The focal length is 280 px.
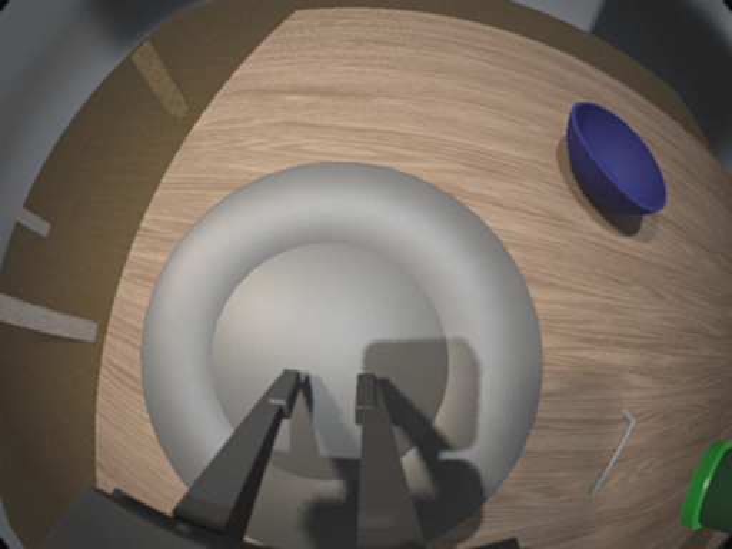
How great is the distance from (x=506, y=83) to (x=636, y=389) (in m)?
0.249

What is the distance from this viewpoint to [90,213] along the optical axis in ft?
4.029

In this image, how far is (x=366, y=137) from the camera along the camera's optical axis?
0.517 feet

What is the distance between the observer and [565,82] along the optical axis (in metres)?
0.185

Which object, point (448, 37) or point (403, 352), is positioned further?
point (448, 37)

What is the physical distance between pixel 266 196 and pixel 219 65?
8.149ft

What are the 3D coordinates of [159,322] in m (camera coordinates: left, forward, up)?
(0.106, 0.115, -0.025)

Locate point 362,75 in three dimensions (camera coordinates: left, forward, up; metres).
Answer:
(0.003, 0.180, 0.156)

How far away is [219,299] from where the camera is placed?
0.410 ft

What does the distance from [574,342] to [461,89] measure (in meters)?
0.190

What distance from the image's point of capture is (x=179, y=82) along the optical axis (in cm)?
158.6

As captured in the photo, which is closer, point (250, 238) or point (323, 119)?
point (250, 238)

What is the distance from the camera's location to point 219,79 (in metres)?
1.513

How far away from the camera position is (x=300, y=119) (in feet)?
0.544

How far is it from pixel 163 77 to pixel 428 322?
6.602ft

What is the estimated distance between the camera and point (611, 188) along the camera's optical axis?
0.354 ft

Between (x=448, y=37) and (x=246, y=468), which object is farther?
(x=448, y=37)
